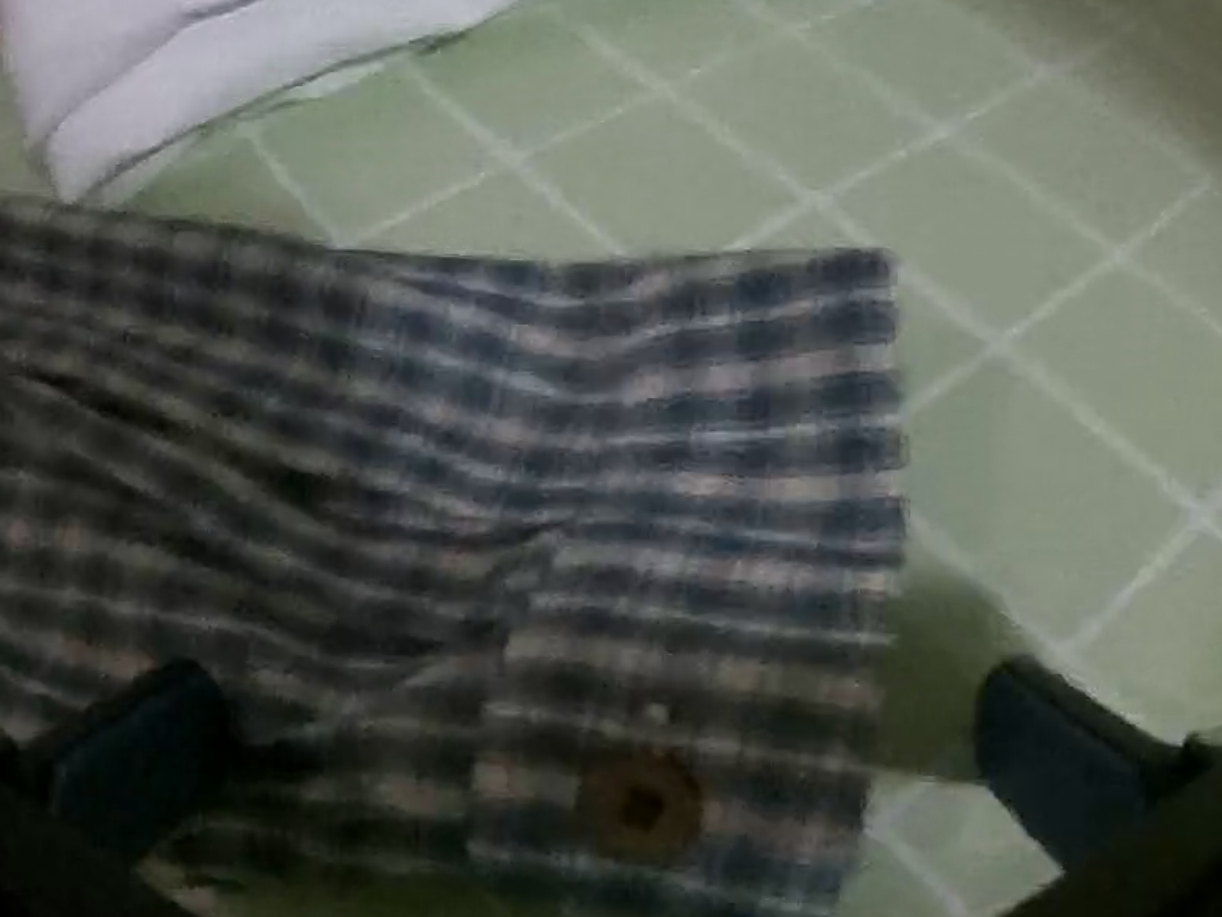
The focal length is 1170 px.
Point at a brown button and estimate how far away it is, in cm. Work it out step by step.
Location: (641, 804)
Endpoints: (578, 808), (701, 808)
Size in the image = 701 - 578 = 123 px
Physical size: about 1.4 cm
Distance from the camera = focal length * physical size / size in the image = 1170 * 1.4 / 123 = 13.3 cm
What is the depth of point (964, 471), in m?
0.178
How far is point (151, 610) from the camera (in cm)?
15.5
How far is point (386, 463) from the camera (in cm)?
17.0
